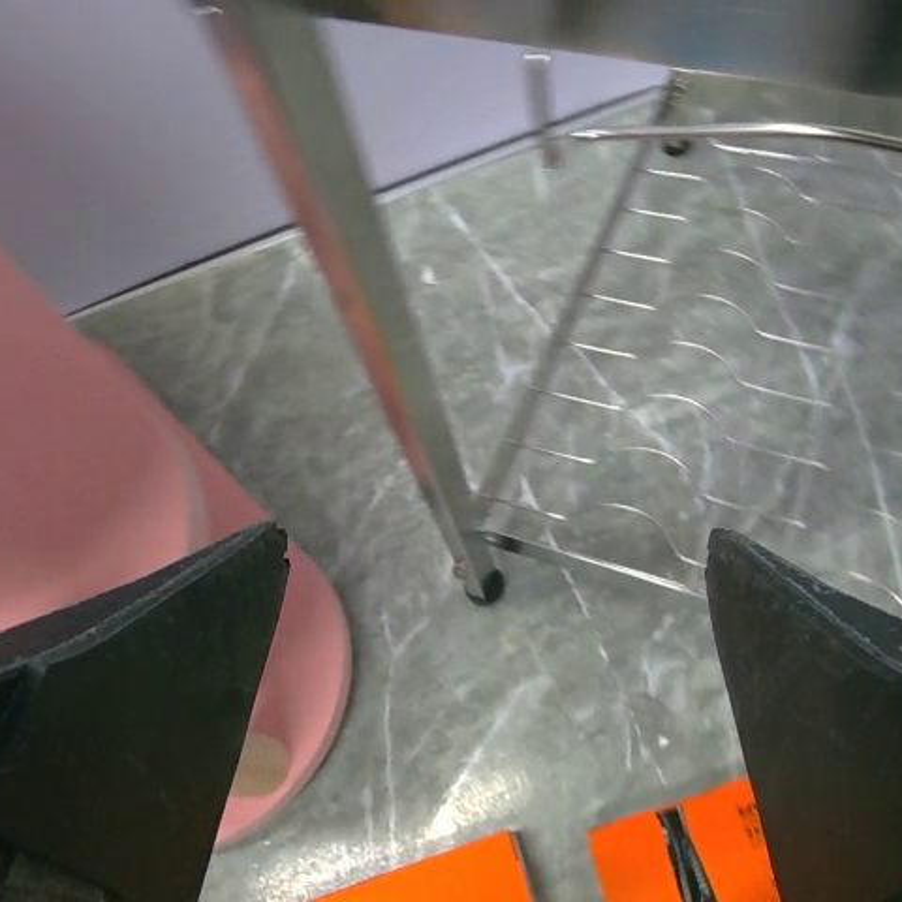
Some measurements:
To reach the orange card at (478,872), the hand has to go left.
